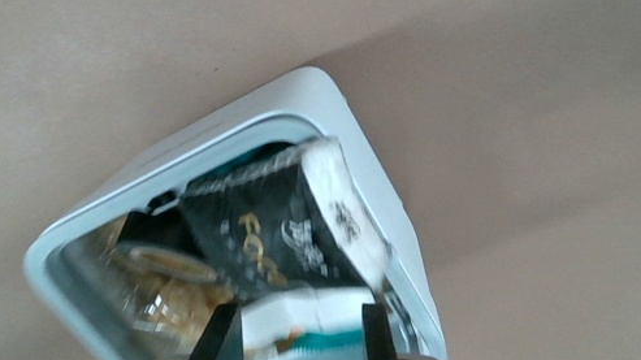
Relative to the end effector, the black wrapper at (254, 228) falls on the left.
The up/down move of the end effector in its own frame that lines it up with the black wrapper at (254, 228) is 26 millimetres up.
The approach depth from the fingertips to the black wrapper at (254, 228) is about 29 millimetres.
